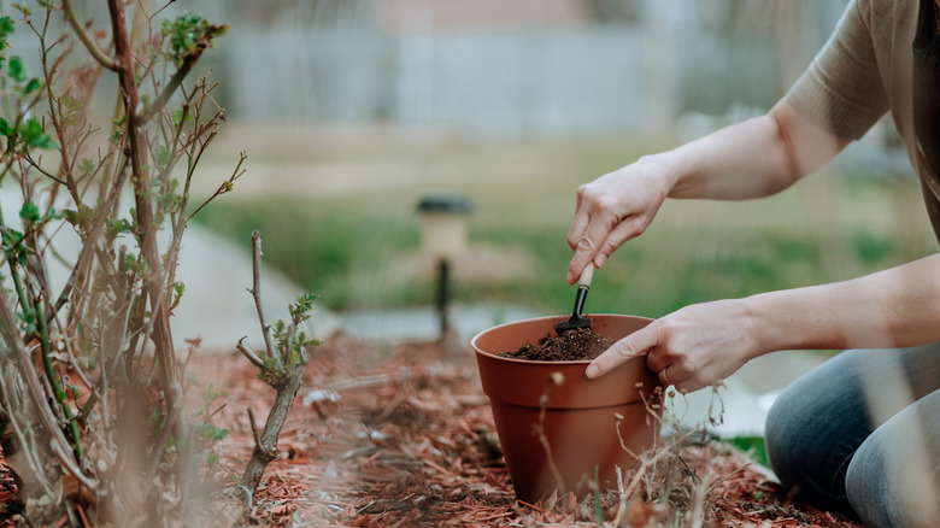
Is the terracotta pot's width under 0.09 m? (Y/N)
N
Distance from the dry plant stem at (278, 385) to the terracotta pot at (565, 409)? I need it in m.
about 0.31 m
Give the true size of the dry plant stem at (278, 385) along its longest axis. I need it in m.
about 0.28 m
